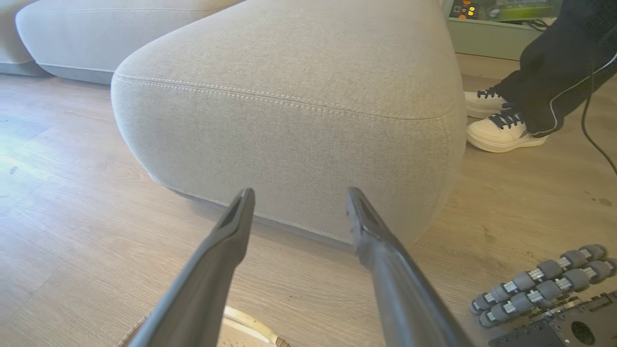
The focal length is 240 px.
The point at (458, 242) further away than the point at (420, 90)?

Yes.

From the camera, how far is the point at (124, 105)? No need to be exact. Spell it out.

Thirty-six centimetres.

Depth to the point at (294, 193), please. No need to be exact. Spell it out.

Thirty-four centimetres.

Which of the two, the point at (504, 57) or the point at (470, 179), is further from the camera?

The point at (504, 57).

Please report the distance between the lens and the point at (483, 197). No need to be exact. Spell it out.

Sixty centimetres.

how far is it the point at (470, 179) to the point at (504, 57)
No need to be exact. Spell it out.

One hundred two centimetres.

How much is the distance from the point at (483, 197) to the point at (458, 242)? No need to be exact. Spell it out.

Eighteen centimetres.

